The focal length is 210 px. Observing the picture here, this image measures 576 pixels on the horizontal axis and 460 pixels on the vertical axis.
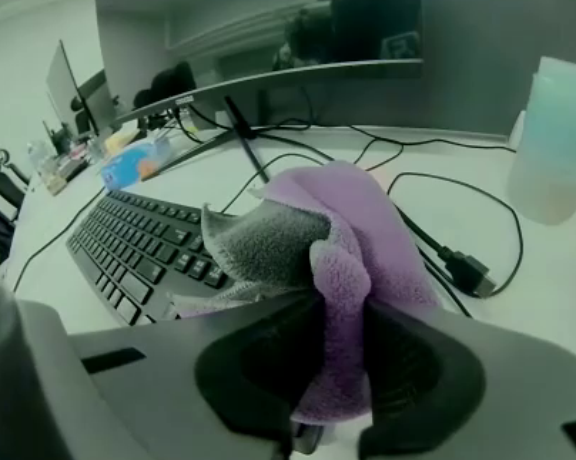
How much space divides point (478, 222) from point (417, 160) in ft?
0.387

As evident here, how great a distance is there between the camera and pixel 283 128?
38.0 cm

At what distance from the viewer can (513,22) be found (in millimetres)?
82

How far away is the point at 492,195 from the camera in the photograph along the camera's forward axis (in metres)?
0.152

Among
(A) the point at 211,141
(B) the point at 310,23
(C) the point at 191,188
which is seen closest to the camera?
(B) the point at 310,23

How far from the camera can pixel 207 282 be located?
0.163 meters

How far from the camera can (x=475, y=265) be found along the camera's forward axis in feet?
0.350

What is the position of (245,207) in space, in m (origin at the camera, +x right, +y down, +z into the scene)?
(-0.049, -0.025, 0.255)

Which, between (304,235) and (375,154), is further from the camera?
(375,154)

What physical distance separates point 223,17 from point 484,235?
1.151 feet

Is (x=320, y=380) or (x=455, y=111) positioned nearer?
(x=320, y=380)

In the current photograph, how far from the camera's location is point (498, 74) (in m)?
0.137

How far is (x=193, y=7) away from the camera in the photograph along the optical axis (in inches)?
7.35

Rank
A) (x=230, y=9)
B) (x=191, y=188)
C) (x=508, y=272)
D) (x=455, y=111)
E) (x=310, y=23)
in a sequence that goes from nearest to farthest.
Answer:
(x=508, y=272) → (x=310, y=23) → (x=230, y=9) → (x=455, y=111) → (x=191, y=188)

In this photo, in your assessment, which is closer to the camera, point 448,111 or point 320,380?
point 320,380

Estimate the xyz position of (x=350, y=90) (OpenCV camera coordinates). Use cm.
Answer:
(8.4, -20.8, 27.1)

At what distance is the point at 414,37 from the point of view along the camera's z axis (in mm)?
110

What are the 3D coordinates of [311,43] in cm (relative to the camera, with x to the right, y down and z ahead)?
(1.2, -17.0, 15.6)

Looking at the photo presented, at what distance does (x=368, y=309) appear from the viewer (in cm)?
9.7

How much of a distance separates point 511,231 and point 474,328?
5.71 inches

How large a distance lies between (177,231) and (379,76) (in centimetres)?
23.2

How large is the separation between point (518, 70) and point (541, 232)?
8.17 inches

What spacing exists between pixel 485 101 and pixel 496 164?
91 millimetres
